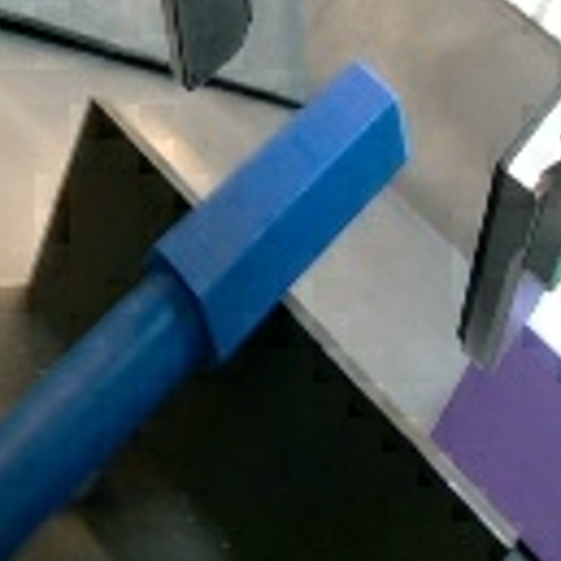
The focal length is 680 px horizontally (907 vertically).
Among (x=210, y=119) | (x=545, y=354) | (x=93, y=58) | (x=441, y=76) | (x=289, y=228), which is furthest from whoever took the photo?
(x=441, y=76)

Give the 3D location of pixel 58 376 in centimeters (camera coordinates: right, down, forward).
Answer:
(-3.7, 1.2, 11.3)

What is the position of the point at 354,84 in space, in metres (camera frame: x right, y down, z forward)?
(0.016, -0.031, 0.144)

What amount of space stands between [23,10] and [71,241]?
19.0 cm

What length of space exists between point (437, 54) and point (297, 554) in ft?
1.529

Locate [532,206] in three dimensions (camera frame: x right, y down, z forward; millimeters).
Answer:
(37, -8, 99)

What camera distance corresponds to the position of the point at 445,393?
1.030 feet

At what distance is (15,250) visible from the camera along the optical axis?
0.200 m

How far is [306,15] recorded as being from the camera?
60.0 cm

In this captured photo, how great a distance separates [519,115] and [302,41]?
0.626ft

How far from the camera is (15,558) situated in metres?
0.118

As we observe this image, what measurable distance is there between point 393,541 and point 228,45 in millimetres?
97

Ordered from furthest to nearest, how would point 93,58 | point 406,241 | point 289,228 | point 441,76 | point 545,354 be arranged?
point 441,76 → point 406,241 → point 93,58 → point 545,354 → point 289,228

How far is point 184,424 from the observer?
15.4 cm

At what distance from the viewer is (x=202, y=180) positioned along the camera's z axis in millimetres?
329

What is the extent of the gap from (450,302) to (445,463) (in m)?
0.308

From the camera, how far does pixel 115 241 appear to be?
0.530 feet

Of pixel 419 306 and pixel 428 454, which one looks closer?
pixel 428 454

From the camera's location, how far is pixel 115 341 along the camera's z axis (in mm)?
116

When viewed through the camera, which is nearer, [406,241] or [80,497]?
[80,497]

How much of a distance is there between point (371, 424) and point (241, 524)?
0.036 metres

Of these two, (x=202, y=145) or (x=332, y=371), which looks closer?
(x=332, y=371)

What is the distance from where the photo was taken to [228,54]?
17.1 cm
